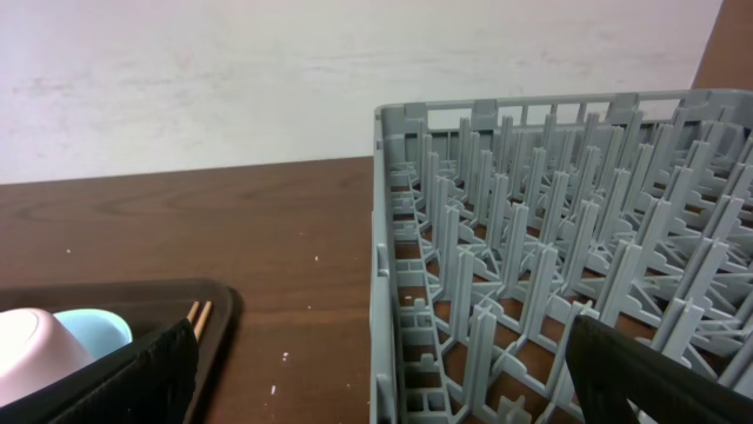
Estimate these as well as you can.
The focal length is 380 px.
Someone sharing the camera's viewpoint is told to glance toward the grey rack at pixel [515, 211]. With 12 o'clock straight ahead, should they glance nearer 9 o'clock or 3 o'clock? 3 o'clock
A gripper heading camera-left to come level with the light-blue cup at pixel [100, 330] halts here. Which error is this, overshot or stopped short? stopped short
